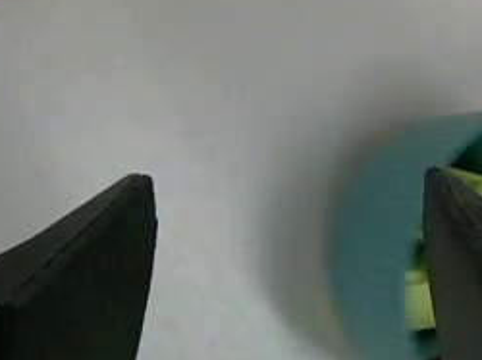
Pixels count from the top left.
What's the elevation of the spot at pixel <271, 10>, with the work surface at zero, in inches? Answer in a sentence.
Its height is 0.0 inches.
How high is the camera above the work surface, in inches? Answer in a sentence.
The camera is at 13.8 inches.
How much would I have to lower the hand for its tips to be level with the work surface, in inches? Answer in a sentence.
The drop is 8.4 inches.
